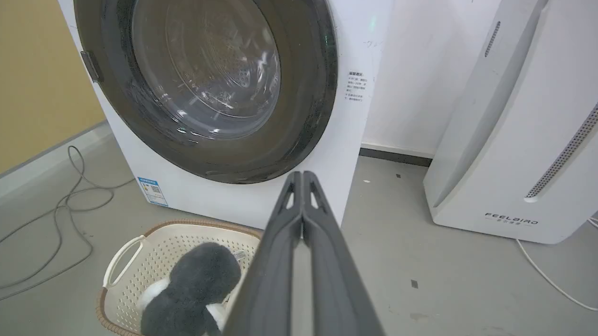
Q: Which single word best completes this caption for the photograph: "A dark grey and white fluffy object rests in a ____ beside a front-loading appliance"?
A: Basket
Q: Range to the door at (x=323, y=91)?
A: The depth is 355 mm.
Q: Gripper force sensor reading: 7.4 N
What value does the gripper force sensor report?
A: The gripper force sensor reports 7.4 N.
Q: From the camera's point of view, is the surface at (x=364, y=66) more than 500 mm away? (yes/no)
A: no
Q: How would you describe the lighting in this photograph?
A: The scene is lit by soft, fairly even light, with a slightly hazy appearance.
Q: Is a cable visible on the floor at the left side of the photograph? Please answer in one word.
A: Yes
